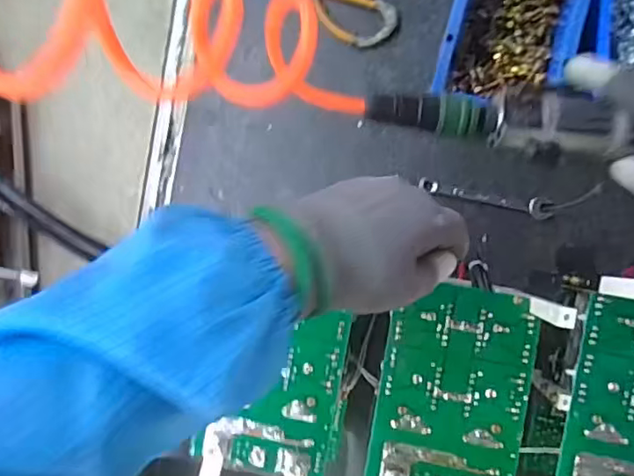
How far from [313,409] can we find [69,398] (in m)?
0.25

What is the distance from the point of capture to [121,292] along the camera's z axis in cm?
23.1

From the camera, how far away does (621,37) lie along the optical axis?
52.1 cm

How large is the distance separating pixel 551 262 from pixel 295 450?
0.969 feet

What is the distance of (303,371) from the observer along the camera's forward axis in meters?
0.45

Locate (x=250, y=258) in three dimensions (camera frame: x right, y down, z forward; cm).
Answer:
(-3.1, 0.9, 26.1)

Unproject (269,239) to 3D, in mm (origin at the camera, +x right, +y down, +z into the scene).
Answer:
(-24, 1, 283)

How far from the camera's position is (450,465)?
431mm

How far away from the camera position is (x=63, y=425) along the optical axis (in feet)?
0.74

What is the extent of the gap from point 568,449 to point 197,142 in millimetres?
450

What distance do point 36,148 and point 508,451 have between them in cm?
57.5

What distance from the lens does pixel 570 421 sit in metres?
0.42

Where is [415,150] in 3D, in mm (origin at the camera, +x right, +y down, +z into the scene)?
(100, -89, 572)

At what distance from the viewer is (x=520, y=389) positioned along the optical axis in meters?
0.42

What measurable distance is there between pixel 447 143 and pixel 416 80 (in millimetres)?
83

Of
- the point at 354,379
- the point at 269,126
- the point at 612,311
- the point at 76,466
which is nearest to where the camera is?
the point at 76,466

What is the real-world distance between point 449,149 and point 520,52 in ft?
0.36

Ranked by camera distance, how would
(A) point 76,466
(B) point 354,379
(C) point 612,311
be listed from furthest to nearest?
(B) point 354,379
(C) point 612,311
(A) point 76,466

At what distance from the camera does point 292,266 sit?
0.27m

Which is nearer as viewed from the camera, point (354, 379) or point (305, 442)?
point (305, 442)

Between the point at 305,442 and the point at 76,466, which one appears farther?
the point at 305,442

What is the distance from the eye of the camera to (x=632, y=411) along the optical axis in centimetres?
41.1

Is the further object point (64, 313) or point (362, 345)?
point (362, 345)
